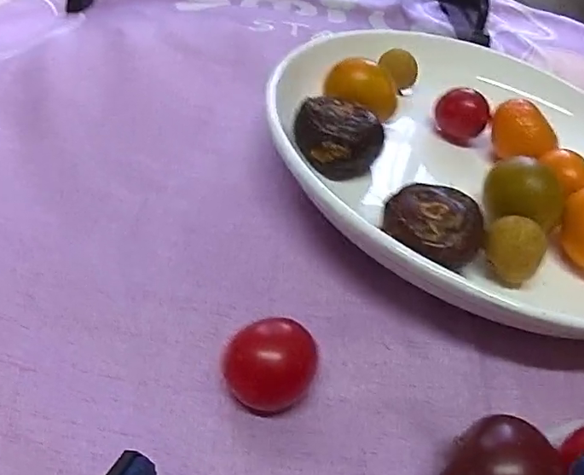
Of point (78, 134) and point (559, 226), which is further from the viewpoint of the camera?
point (78, 134)

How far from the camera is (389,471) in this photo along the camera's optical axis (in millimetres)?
151

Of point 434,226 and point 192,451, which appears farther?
point 434,226

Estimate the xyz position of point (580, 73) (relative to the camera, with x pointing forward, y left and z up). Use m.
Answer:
(0.418, -0.259, 0.162)

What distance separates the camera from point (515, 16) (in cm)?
50.5

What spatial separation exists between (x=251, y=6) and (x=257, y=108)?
0.161m

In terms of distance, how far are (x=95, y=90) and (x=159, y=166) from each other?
8.4cm

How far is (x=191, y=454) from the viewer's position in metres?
0.148

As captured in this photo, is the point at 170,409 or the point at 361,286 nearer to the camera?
the point at 170,409

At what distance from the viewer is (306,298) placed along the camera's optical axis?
0.647ft

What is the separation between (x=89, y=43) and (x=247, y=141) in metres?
0.157

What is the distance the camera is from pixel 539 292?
0.207 meters

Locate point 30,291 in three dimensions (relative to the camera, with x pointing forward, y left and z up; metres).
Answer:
(0.181, 0.100, -0.017)

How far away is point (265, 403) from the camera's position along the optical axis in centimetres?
15.4

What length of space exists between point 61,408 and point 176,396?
0.127 feet

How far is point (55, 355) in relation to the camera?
0.539 feet

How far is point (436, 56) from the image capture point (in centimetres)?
33.6

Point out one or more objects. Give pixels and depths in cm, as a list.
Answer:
- lone red tomato [272, 365]: 15.2 cm
